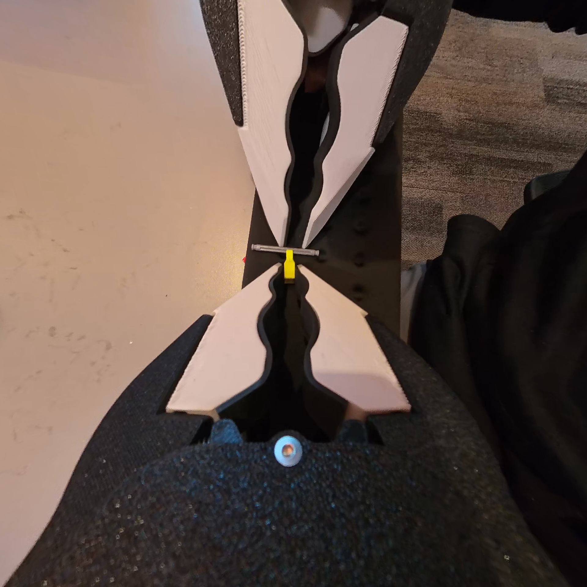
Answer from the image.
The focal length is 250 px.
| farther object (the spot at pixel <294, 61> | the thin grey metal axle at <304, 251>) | The thin grey metal axle at <304, 251>. |
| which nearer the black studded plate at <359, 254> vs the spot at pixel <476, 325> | The black studded plate at <359, 254>. |
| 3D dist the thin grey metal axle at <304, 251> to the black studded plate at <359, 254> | 3 centimetres. |
